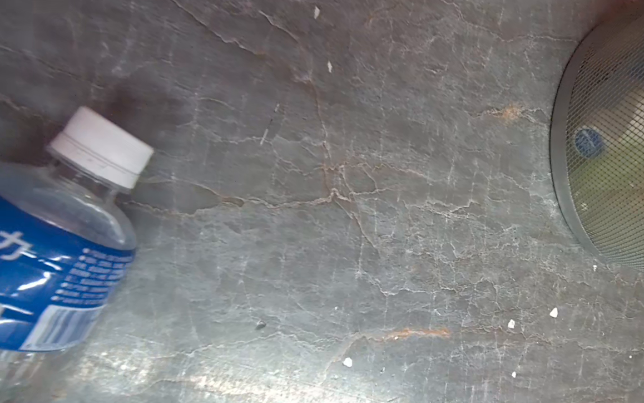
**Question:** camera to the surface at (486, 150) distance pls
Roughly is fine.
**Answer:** 0.27 metres

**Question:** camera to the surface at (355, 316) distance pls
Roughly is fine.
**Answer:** 0.25 metres

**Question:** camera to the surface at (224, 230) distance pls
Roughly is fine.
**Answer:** 0.23 metres

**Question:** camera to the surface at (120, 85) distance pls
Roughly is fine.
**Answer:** 0.22 metres

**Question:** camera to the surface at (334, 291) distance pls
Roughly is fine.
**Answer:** 0.25 metres

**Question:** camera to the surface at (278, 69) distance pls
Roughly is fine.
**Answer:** 0.24 metres

